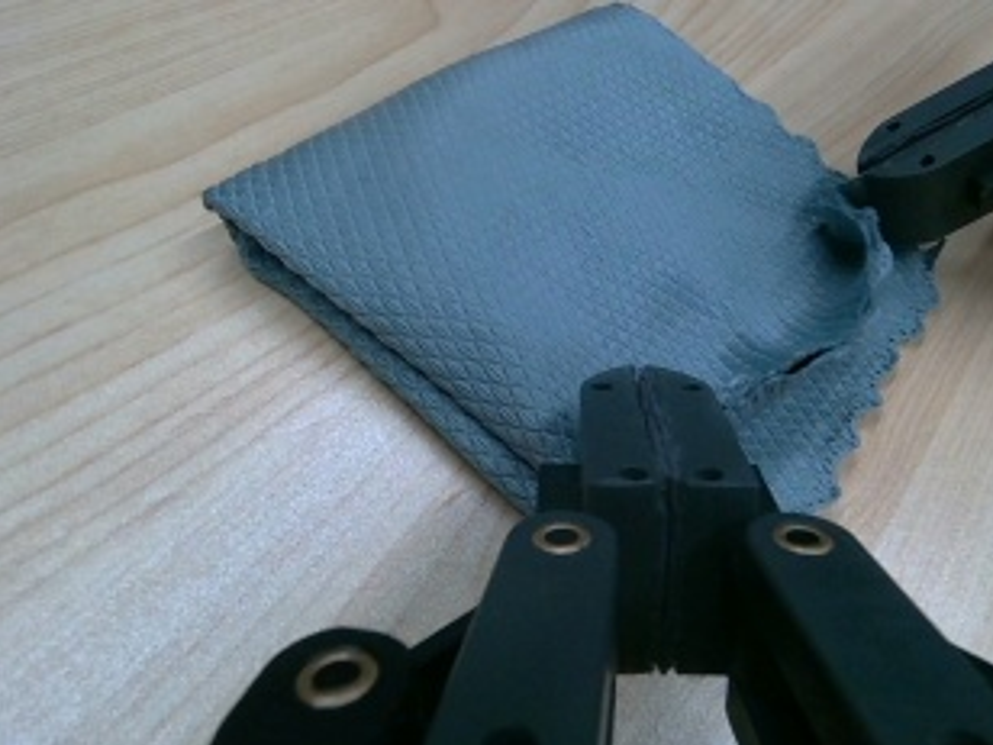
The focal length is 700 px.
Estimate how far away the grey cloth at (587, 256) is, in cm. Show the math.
Actual span: about 10.9 cm
Endpoints: (401, 93), (832, 472)
Span in the image = sqrt((832 - 401)^2 + (472 - 93)^2) = 574 px
Distance from the camera = focal length * actual span / span in the image = 700 * 10.9 / 574 = 13.3 cm
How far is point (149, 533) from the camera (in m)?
0.104
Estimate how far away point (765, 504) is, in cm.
8.0
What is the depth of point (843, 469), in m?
0.126
